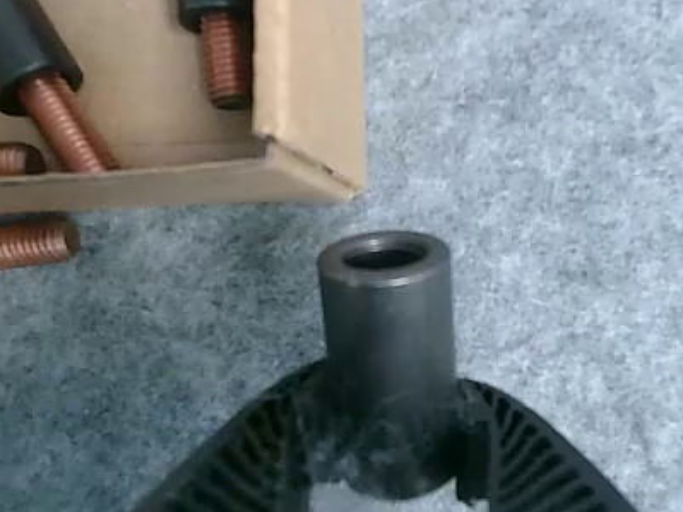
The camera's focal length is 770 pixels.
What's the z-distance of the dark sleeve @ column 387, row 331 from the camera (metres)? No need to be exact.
Around 0.10 meters.
